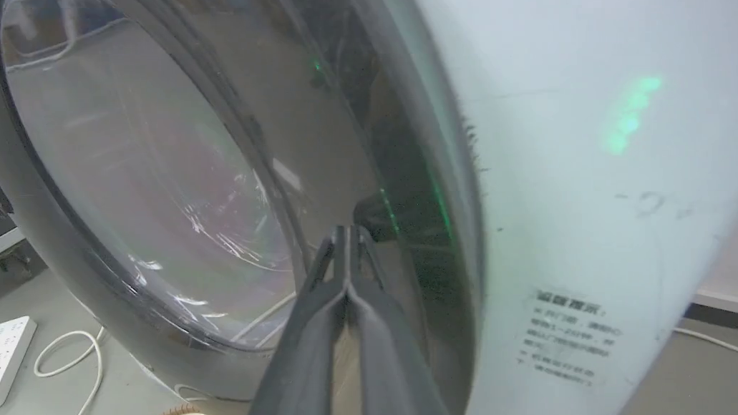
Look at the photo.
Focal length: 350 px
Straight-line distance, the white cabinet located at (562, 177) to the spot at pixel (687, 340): 78.9 cm.
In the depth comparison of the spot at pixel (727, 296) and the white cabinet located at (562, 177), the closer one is the white cabinet located at (562, 177).
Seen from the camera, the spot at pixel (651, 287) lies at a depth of 11.8 cm.
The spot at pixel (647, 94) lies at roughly 9.3 cm from the camera.
